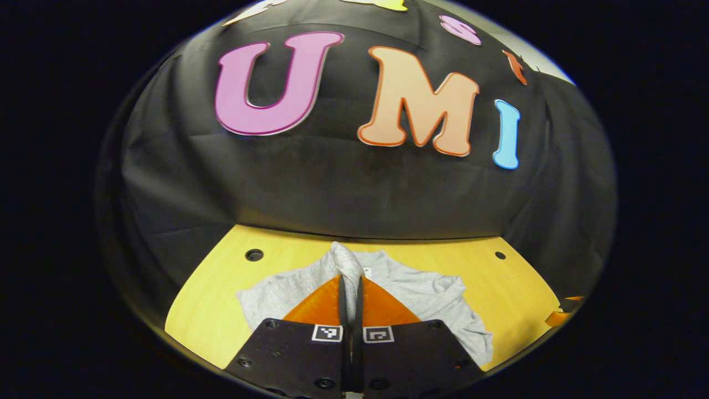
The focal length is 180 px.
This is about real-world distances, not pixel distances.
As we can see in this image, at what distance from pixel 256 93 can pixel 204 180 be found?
1.045 ft

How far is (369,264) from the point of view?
0.438m

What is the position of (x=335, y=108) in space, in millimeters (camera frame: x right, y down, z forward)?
(-43, -241, 347)

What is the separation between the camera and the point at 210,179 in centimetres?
38.7

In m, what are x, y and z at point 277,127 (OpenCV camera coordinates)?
(-0.179, -0.196, 0.350)

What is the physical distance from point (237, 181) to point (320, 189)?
0.238m

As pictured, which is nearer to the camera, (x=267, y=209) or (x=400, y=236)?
(x=267, y=209)

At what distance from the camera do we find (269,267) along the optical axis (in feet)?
1.285

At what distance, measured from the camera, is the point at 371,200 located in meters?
0.488

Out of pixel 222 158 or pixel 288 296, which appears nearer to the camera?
pixel 288 296

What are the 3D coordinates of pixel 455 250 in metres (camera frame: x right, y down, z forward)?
(0.357, 0.193, 0.536)

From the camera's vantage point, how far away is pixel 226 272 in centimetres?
33.2

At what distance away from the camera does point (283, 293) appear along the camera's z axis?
12.07 inches

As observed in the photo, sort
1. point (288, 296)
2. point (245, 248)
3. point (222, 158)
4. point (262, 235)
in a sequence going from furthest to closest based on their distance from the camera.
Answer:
point (262, 235) → point (245, 248) → point (222, 158) → point (288, 296)

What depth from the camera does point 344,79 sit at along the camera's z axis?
1.024 feet

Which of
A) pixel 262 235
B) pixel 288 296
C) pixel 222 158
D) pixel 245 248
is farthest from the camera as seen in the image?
pixel 262 235

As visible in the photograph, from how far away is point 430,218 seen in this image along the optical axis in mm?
520

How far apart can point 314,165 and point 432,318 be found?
492 millimetres

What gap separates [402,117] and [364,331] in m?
0.441

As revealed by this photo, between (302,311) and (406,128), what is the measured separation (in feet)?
1.434

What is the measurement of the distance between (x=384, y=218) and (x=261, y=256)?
37.9cm

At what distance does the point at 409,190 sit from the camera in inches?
19.12

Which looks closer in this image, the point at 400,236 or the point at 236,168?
the point at 236,168
